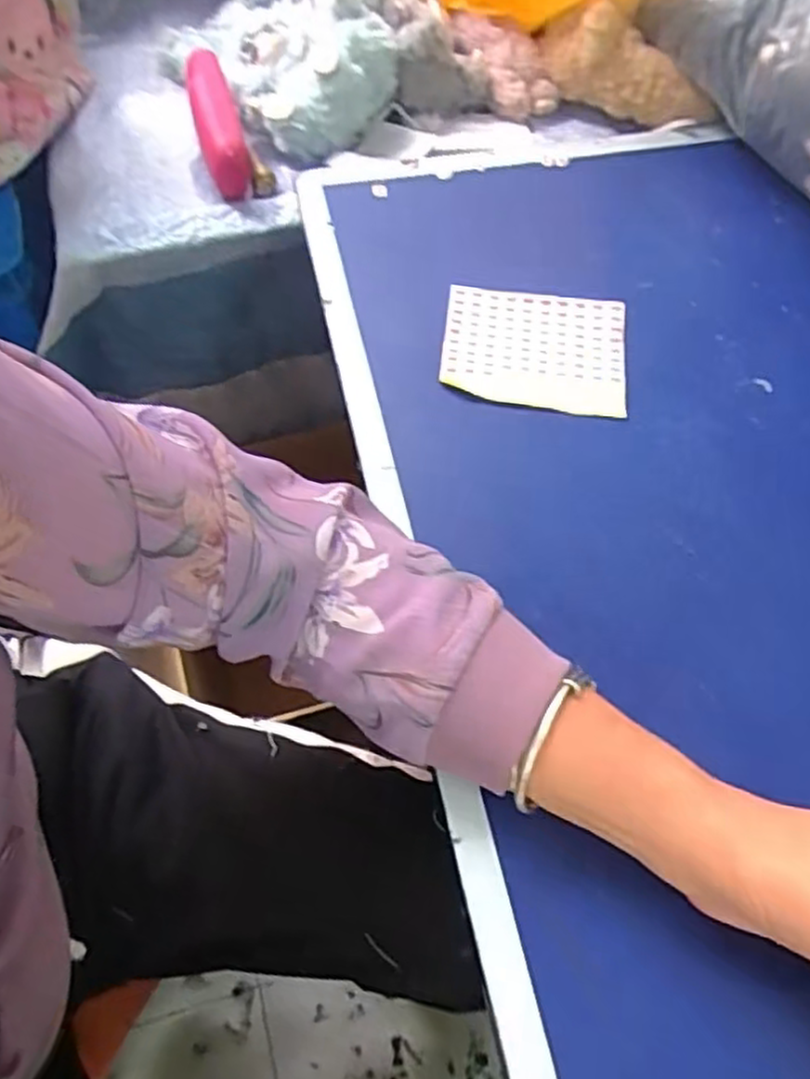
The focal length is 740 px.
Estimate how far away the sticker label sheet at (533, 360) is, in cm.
50.5
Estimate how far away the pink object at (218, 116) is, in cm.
60.5
